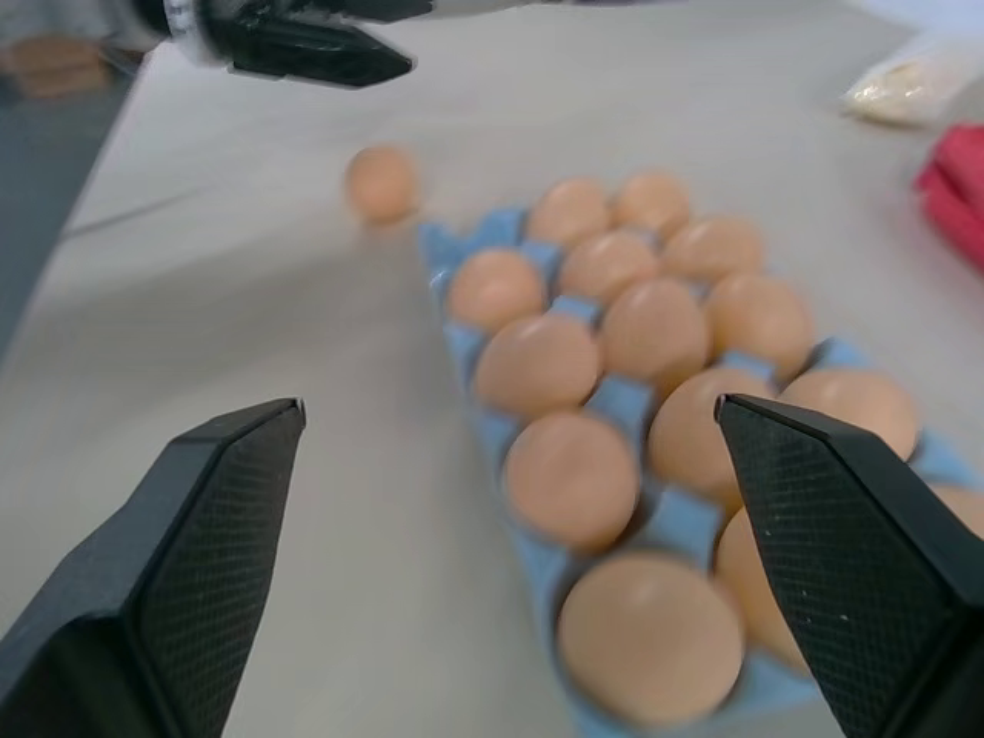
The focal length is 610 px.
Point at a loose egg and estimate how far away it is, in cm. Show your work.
Location: (380, 180)
Endpoints: (382, 145), (382, 226)
Size in the image = 226 − 145 = 81 px
True size ≈ 4.6 cm
Depth = focal length × true size / size in the image = 610 × 4.6 / 81 = 34.6 cm
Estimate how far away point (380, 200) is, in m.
0.343
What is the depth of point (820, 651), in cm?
7.4
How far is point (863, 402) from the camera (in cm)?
20.0
